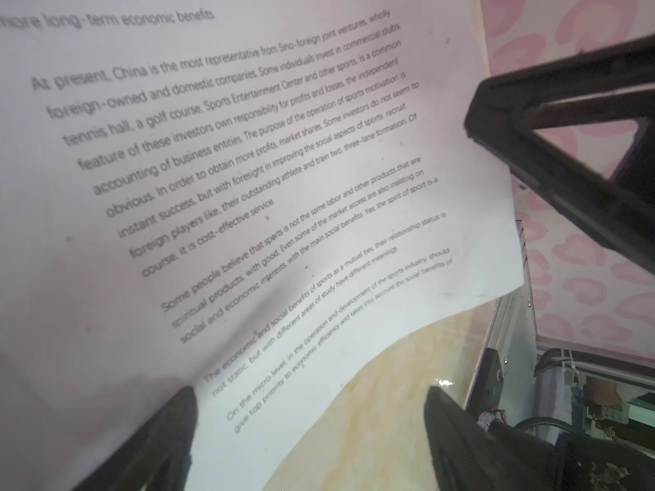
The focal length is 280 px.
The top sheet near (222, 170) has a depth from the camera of 3.8 inches.
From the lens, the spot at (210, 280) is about 3.8 inches away.
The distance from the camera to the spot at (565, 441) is 10.6 inches.
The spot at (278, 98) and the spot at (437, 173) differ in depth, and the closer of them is the spot at (278, 98).
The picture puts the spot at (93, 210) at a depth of 2.8 inches.
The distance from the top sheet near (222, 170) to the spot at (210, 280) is 1.5 inches.
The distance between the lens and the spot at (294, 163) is 4.6 inches.
